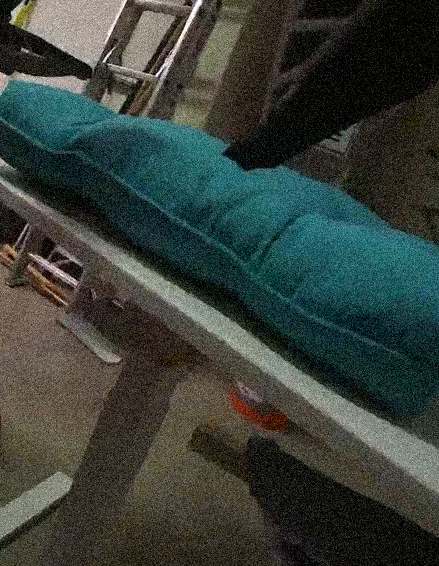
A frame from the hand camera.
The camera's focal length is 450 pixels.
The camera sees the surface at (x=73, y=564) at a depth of 50.4 centimeters.
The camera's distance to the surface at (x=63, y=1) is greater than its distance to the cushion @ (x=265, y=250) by 194.0 centimeters.
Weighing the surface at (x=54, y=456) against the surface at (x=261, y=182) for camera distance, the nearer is the surface at (x=261, y=182).
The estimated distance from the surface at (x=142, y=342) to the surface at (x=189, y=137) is 17.3 centimeters.
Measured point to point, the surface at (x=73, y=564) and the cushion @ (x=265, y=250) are 48.0 centimeters apart.
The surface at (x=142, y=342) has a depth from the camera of 35.5 centimeters.
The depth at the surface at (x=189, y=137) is 36.7 centimeters.
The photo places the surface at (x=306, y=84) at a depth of 8.5 centimeters.
